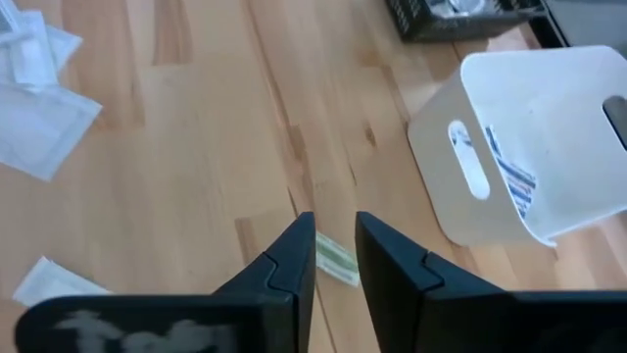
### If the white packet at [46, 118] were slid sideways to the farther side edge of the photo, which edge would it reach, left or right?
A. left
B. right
B. right

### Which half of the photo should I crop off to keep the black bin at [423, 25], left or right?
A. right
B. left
B. left

